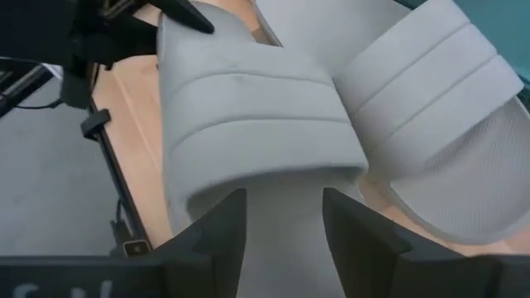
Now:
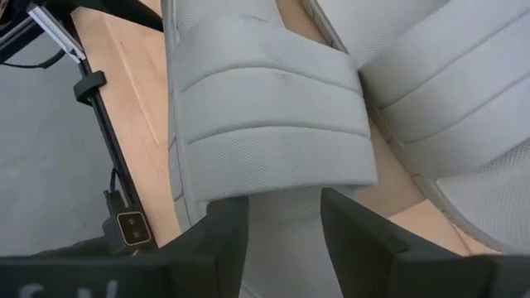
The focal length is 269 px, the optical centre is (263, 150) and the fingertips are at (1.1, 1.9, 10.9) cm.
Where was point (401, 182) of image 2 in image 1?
[369, 190]
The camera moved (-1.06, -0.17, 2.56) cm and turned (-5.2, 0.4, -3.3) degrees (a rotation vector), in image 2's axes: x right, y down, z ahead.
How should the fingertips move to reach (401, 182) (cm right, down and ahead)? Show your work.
In image 1: (369, 190)
Lens distortion: small
With the camera's turn undone = (369, 190) rotated by (5.2, -0.4, 3.3) degrees = (364, 171)
Parallax in x = 364 − 401 = -37 px
Pixels from centre = 364 − 263 = 101 px
Depth = (focal length × move right − pixels from centre × move ahead) ÷ parallax = (269 × (-1.06) − 101 × 2.56) ÷ (-37) = (-285.14 − 258.56) ÷ (-37) = -543.7 ÷ (-37) = 14.7 cm
Right of the camera = (x − centre x) × depth ÷ focal length = (401 − 263) × 14.7 ÷ 269 = 7.5 cm
Down from the camera = (y − centre y) × depth ÷ focal length = (182 − 150) × 14.7 ÷ 269 = 1.7 cm
Offset = (right, down, depth) − fingertips = (7.5, 1.7, 14.7) − (1.1, 1.9, 10.9) = (6.4, -0.2, 3.8) cm
Between the fingers? no
